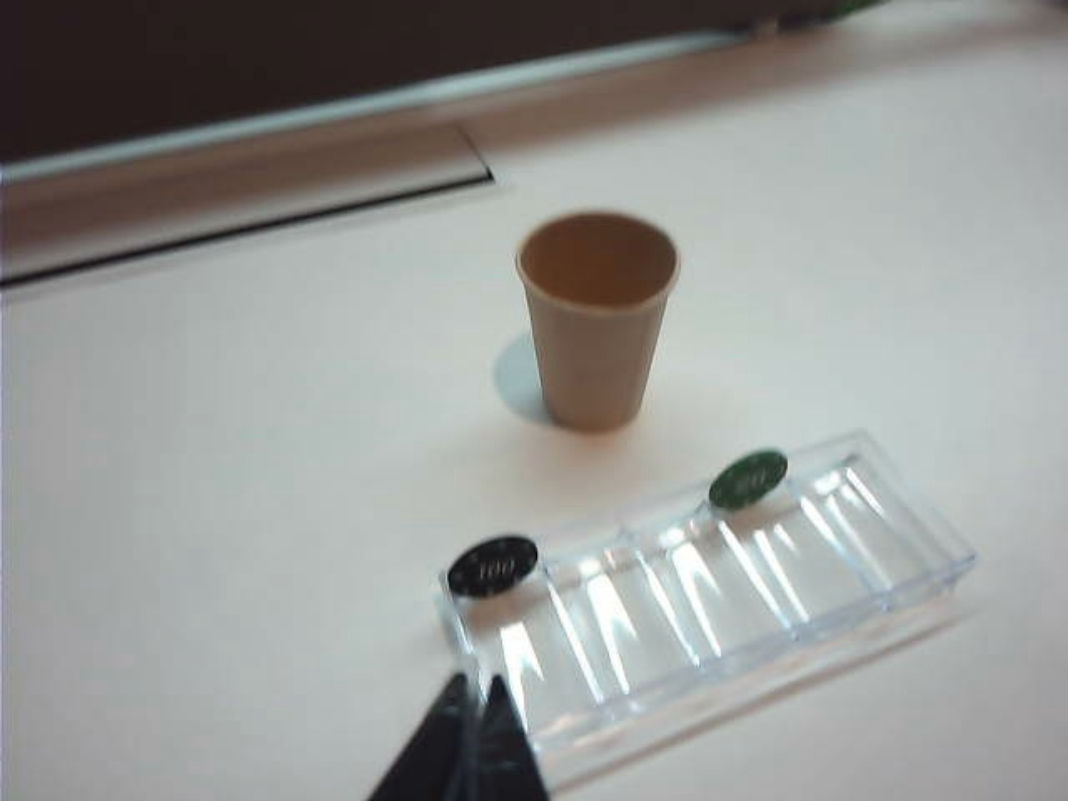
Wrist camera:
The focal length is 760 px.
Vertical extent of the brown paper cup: 0.090 metres.
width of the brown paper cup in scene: 0.060 metres.
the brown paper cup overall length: 0.102 metres.
